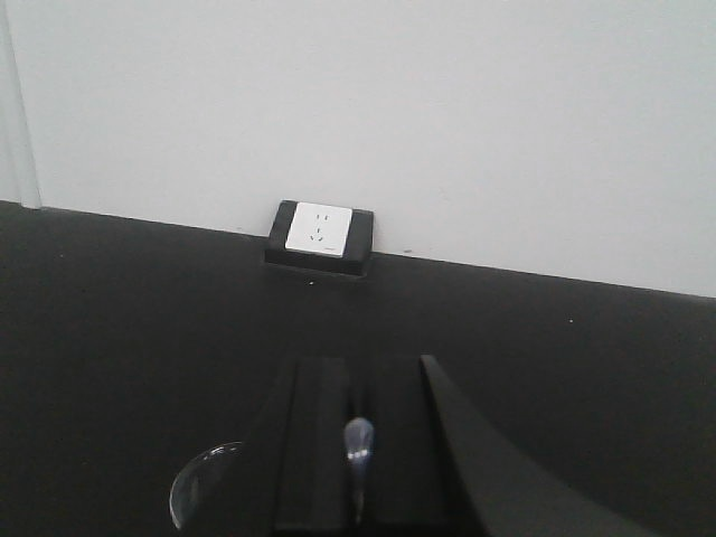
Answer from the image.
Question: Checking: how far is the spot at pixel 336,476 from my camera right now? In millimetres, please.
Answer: Around 80mm

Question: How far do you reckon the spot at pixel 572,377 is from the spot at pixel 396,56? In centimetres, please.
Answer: Around 46.2cm

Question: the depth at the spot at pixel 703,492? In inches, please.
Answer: Around 18.6in

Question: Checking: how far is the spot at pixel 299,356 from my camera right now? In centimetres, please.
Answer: Around 60.4cm

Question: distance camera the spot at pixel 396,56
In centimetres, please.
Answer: Around 74.5cm

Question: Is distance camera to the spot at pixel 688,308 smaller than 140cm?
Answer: Yep

